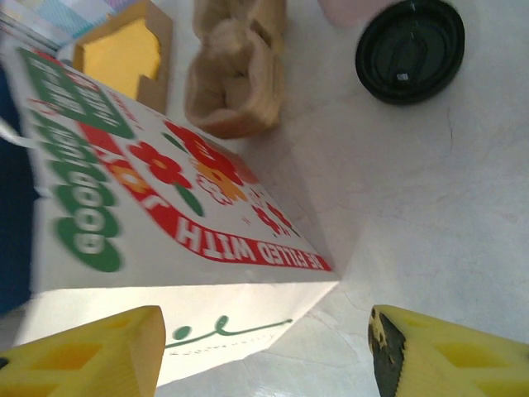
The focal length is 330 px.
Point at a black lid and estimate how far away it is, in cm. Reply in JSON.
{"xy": [410, 50], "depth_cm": 30.1}
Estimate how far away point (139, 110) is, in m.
0.260
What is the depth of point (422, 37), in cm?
29.5
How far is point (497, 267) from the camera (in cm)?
25.4
